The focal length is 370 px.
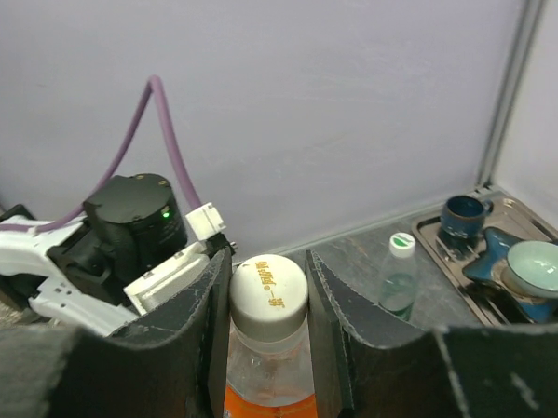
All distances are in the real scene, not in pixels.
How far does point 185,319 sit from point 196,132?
2.004ft

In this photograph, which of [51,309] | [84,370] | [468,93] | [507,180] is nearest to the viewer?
[84,370]

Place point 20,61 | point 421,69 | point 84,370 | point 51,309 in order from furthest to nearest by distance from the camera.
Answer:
point 421,69 > point 20,61 > point 51,309 > point 84,370

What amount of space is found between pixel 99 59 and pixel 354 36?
0.416 meters

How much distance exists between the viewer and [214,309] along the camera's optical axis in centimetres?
8.8

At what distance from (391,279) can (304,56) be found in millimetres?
395

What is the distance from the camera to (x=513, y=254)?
0.640 m

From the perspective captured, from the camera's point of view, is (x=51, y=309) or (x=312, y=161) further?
(x=312, y=161)

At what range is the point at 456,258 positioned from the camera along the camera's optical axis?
2.402ft

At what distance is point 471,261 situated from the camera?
69.0cm

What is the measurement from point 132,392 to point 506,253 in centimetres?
78.2

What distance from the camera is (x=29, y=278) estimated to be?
18.73 inches

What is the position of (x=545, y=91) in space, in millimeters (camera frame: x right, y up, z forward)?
(520, 229, 709)

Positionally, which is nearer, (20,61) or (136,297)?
(136,297)

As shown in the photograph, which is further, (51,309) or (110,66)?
(110,66)

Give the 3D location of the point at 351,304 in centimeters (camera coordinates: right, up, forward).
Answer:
(1.8, -2.4, 9.1)

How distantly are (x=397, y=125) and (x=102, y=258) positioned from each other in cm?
64.0

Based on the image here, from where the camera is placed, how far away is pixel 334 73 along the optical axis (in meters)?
0.656

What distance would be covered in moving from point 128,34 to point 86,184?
27.7cm

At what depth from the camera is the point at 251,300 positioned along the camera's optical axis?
0.310ft

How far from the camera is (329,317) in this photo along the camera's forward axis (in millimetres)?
82

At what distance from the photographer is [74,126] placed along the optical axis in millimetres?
588

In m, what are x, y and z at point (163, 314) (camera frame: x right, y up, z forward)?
(-0.026, -0.023, 0.080)
